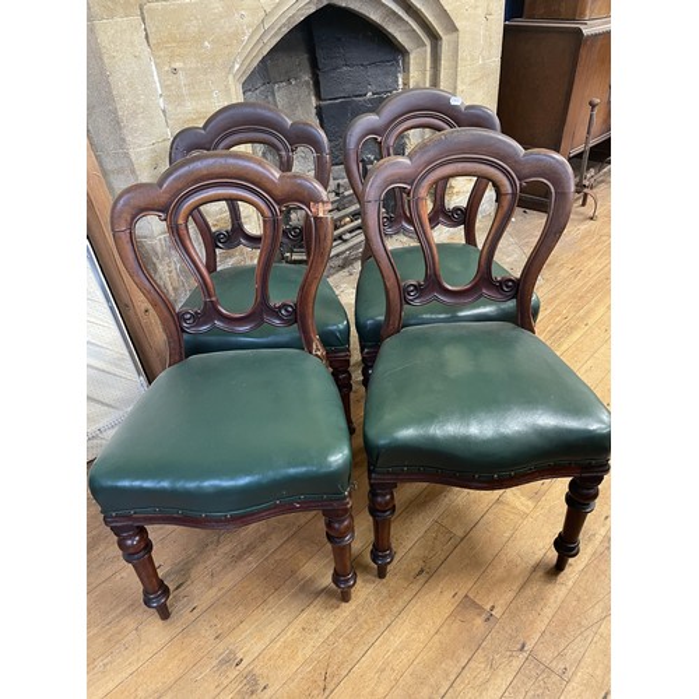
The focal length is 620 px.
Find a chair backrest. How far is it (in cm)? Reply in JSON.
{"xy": [181, 215], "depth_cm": 117.7}
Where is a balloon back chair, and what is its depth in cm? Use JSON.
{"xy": [228, 396], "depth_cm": 116.5}
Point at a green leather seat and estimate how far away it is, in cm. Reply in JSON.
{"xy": [227, 439], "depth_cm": 107.8}
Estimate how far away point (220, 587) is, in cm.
133.2
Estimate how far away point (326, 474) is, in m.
1.058
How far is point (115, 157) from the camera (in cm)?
159.0
